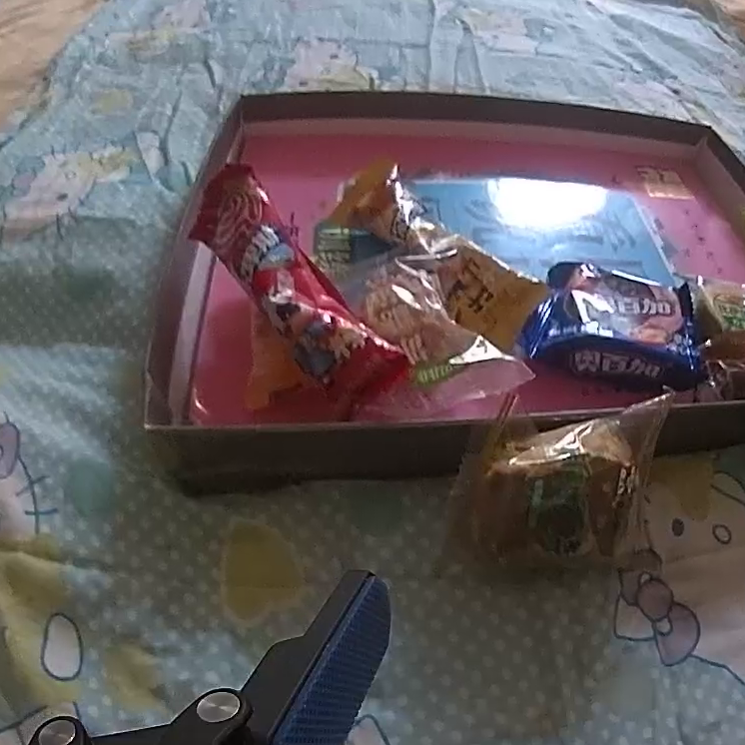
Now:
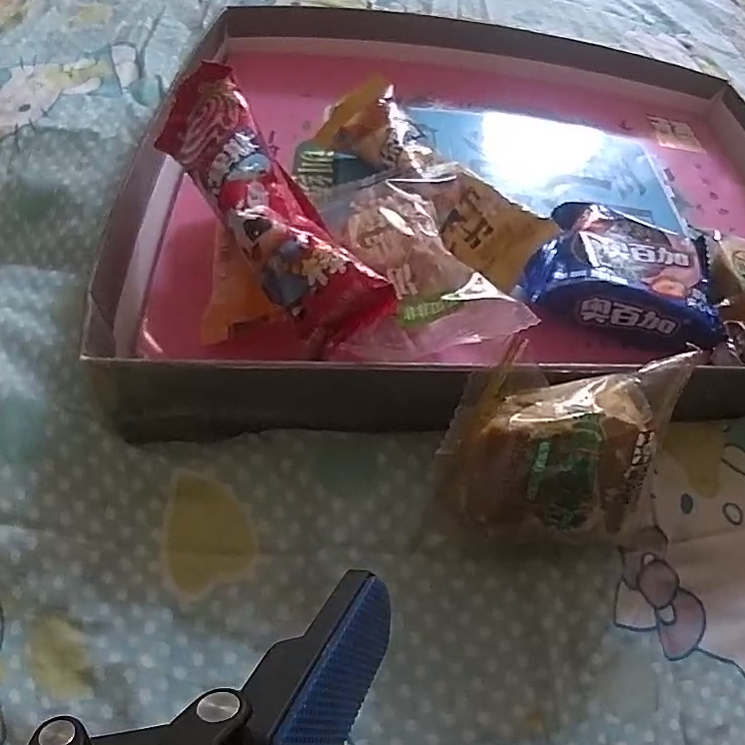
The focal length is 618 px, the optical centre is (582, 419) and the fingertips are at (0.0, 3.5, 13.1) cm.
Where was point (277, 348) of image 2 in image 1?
[311, 411]
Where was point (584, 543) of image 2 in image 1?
[584, 566]
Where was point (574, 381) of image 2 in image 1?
[563, 427]
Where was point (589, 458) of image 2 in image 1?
[579, 492]
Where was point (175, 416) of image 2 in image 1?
[226, 472]
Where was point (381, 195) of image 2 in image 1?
[392, 273]
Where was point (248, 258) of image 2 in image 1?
[281, 336]
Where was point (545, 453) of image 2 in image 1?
[541, 489]
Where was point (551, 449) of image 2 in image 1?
[545, 486]
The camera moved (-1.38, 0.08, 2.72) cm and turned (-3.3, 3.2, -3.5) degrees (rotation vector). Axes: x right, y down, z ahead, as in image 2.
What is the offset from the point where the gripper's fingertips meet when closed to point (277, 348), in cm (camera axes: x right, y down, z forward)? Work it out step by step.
Match in image 1: (311, 411)
Lens distortion: too large to triangulate
Depth ≈ 16.3 cm
Right of the camera ≈ -8.9 cm
Down from the camera ≈ -2.1 cm
Offset = (right, down, depth) − fingertips = (-8.9, -2.1, 16.3) − (0.0, 3.5, 13.1) = (-8.9, -5.6, 3.2) cm
Is that point where the fingertips would close? no
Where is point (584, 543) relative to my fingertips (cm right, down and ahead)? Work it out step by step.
Match in image 1: (584, 566)
Lens distortion: small
Without the rotation = (584, 566) rotated by (3.3, -3.2, 3.5) degrees = (542, 528)
Parallax in x = 542 − 584 = -42 px
Pixels from centre = 542 − 582 = -40 px
Depth = (focal length × move right − pixels from centre × move ahead) / parallax = (618 × (-1.38) − (-40) × 2.72) / (-42) = (-852.84 − (-108.8)) / (-42) = -744.04 / (-42) = 17.7 cm
Right of the camera = (x − centre x) × depth / focal length = (584 − 582) × 17.7 / 618 = 0.1 cm
Down from the camera = (y − centre y) × depth / focal length = (543 − 419) × 17.7 / 618 = 3.6 cm
Offset = (right, down, depth) − fingertips = (0.1, 3.6, 17.7) − (0.0, 3.5, 13.1) = (0.1, 0.1, 4.6) cm
Is that point where the fingertips would close? no
